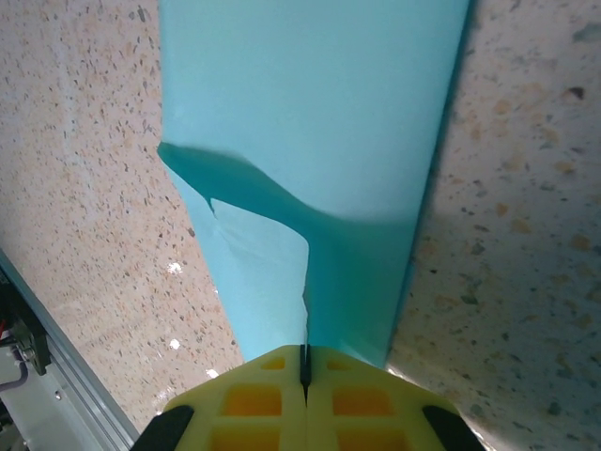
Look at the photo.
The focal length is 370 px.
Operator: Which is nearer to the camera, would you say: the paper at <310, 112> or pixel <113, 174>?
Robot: paper at <310, 112>
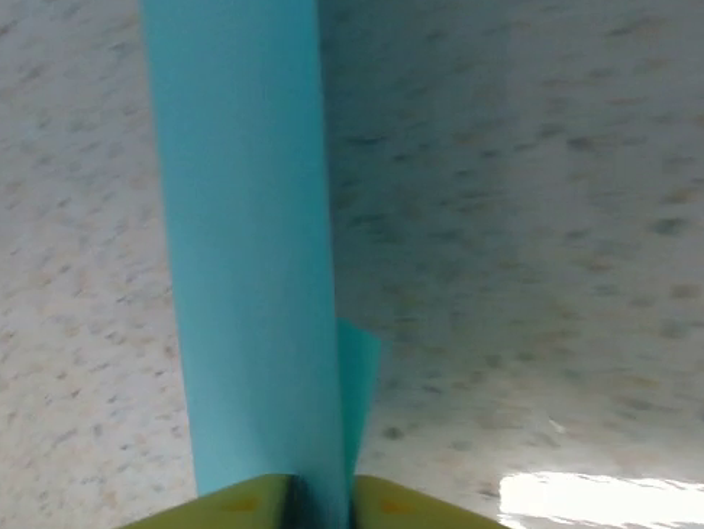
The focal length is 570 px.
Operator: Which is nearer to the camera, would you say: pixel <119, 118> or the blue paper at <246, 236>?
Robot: blue paper at <246, 236>
